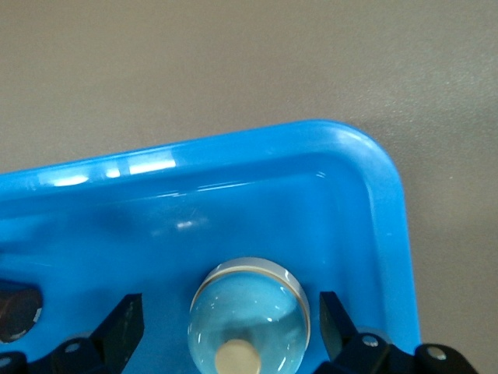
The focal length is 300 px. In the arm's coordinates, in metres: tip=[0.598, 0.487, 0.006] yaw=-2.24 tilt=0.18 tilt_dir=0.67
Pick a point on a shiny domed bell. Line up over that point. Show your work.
Shiny domed bell: at (247, 319)
Spot straight below the gripper: (230, 297)
Error right in the picture ≈ 0.014 m
Error up in the picture ≈ 0.003 m
Picture right, in the arm's axes = (cos(yaw), sin(yaw)) = (cos(-2.24), sin(-2.24)) = (-0.620, -0.784)
Picture up, in the arm's axes = (-sin(yaw), cos(yaw)) = (0.784, -0.620)
Move = error right * picture right + error up * picture up = 0.014 * (-0.620, -0.784) + 0.003 * (0.784, -0.620) = (-0.006, -0.013) m
Goal = tip + move = (0.598, 0.487) + (-0.006, -0.013) = (0.592, 0.474) m
Length of the move = sqrt((-0.006)^2 + (-0.013)^2) = 0.014 m
Lined up before moving (within 0.02 m)? 0.014 < 0.02, so yes
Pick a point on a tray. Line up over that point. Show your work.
Tray: at (373, 179)
Spot straight below the gripper: (230, 297)
Error right in the picture ≈ 0.067 m
Error up in the picture ≈ 0.065 m
Picture right, in the arm's axes = (cos(yaw), sin(yaw)) = (cos(-2.24), sin(-2.24)) = (-0.620, -0.784)
Picture up, in the arm's axes = (-sin(yaw), cos(yaw)) = (0.784, -0.620)
Move = error right * picture right + error up * picture up = 0.067 * (-0.620, -0.784) + 0.065 * (0.784, -0.620) = (0.009, -0.093) m
Goal = tip + move = (0.598, 0.487) + (0.009, -0.093) = (0.607, 0.394) m
Length of the move = sqrt(0.009^2 + (-0.093)^2) = 0.093 m
Lined up before moving (within 0.02 m)? 0.093 >= 0.02, so no
